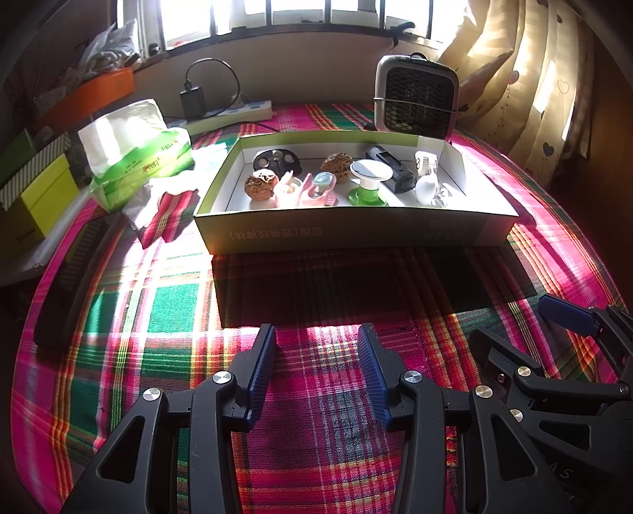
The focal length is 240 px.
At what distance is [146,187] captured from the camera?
20.7 centimetres

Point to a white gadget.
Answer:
[427, 182]

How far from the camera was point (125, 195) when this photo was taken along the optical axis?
0.665 feet

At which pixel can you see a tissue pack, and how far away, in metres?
(139, 154), 0.223 metres

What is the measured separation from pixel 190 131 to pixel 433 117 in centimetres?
41.3

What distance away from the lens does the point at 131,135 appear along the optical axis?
201 millimetres

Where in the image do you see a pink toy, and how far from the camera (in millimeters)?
(305, 192), 172 millimeters

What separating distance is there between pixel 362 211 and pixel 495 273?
0.12 meters

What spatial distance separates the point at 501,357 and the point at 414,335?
5.2 centimetres

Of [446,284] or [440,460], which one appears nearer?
[440,460]

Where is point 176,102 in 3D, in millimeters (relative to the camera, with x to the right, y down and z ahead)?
(-352, -422, 433)

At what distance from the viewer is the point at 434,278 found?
15.1 cm

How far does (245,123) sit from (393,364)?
43.8 centimetres

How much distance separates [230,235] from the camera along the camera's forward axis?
0.486 feet

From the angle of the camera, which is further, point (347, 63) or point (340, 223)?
point (347, 63)

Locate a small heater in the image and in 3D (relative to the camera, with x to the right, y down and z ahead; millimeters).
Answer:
(415, 99), at (131, -224, 245)

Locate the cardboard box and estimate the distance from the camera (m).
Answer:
(356, 231), 0.151 m

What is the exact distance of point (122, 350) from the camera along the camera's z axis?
11.6cm

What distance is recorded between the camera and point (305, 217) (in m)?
0.14

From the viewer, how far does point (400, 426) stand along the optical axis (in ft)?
0.21

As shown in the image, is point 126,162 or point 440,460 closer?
point 440,460

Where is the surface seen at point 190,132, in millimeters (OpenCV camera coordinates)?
(-236, -258, 363)
